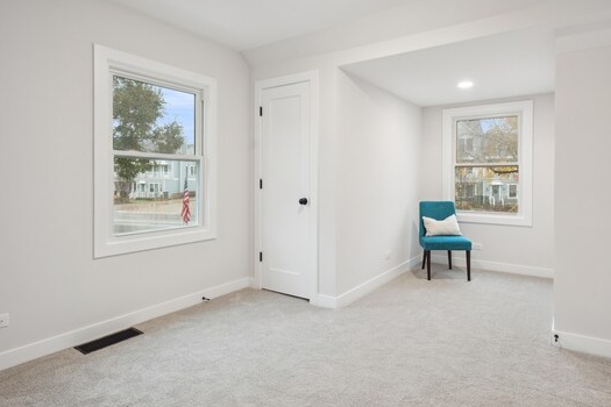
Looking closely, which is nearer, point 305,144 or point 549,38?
point 549,38

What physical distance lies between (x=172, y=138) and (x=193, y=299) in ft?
4.96

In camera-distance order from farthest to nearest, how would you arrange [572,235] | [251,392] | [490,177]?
1. [490,177]
2. [572,235]
3. [251,392]

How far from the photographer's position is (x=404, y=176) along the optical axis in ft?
15.7

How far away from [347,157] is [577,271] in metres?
2.05

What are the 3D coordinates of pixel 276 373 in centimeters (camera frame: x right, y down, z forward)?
(-17, 104, 230)

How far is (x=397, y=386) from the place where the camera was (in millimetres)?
2128

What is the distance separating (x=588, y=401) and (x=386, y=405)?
109 cm

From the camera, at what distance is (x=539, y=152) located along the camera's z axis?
440cm

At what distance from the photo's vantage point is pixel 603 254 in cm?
240

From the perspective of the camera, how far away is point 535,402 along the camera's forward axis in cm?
194

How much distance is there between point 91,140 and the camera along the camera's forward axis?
2.77m

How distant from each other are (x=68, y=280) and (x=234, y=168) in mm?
1763

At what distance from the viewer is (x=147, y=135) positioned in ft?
10.6

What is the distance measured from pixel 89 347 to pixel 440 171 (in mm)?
4459

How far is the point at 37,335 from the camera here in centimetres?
257

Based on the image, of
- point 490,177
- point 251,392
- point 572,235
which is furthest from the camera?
point 490,177

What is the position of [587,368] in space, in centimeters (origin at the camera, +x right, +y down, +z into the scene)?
(178, 104, 228)

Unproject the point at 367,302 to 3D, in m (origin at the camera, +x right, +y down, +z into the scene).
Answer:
(0.61, 0.96, 3.58)

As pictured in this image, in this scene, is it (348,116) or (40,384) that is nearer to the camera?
(40,384)

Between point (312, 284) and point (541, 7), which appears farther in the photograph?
point (312, 284)

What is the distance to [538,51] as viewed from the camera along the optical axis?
2.85 m

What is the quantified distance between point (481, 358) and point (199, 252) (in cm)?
253
